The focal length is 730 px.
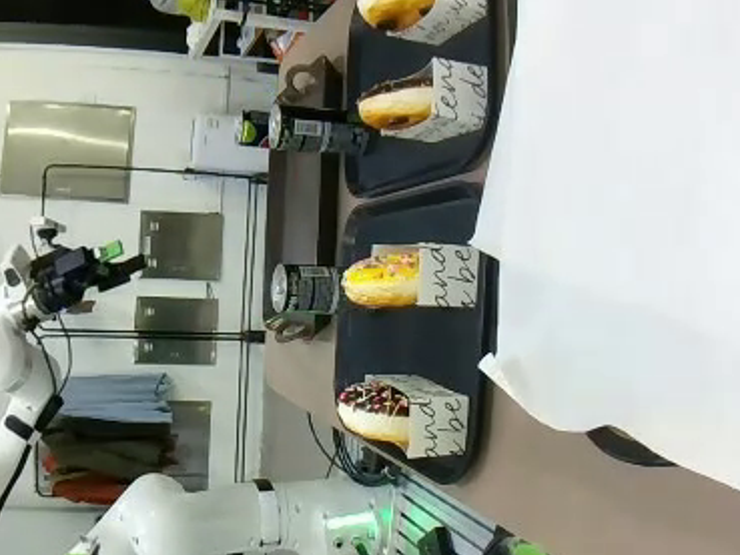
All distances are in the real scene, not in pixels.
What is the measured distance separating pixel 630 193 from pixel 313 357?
66.2cm

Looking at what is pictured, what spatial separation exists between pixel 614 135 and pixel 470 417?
27.1 centimetres

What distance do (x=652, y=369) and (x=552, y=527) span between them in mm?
157

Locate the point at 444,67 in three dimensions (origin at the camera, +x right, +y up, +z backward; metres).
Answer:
(0.065, 0.178, -0.595)

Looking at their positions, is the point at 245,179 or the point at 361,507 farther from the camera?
the point at 245,179

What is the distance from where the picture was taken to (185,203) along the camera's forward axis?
186.70 inches

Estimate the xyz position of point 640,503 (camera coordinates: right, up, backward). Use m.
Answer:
(0.168, -0.133, -0.408)

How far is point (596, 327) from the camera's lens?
0.443m

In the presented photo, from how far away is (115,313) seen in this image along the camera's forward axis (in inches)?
178.99

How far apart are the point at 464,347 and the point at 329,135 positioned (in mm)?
312

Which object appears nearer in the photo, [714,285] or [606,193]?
[714,285]

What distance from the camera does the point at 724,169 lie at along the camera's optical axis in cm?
35.0

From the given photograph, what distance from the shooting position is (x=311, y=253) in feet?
3.361

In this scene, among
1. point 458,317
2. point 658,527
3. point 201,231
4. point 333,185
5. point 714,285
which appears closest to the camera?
point 714,285

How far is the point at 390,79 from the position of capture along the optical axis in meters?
0.804

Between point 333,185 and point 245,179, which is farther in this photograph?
point 245,179

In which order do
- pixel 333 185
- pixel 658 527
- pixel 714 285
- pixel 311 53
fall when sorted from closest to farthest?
pixel 714 285 < pixel 658 527 < pixel 333 185 < pixel 311 53

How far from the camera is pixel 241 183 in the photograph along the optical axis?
4888 mm

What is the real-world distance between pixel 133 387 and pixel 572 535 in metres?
4.425

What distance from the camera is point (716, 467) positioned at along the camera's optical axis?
1.059ft

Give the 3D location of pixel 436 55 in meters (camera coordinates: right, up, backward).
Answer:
(0.068, 0.220, -0.695)

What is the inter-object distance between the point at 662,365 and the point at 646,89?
0.161 meters

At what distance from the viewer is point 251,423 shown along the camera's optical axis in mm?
4831
